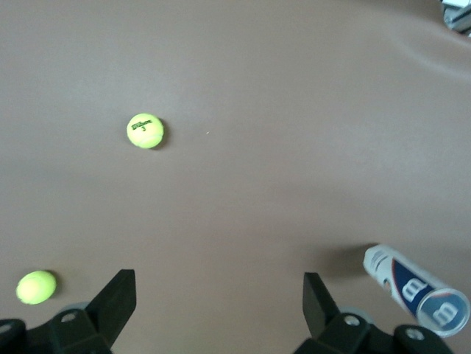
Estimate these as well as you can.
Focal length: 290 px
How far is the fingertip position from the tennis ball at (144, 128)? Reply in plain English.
It's 44.4 cm.
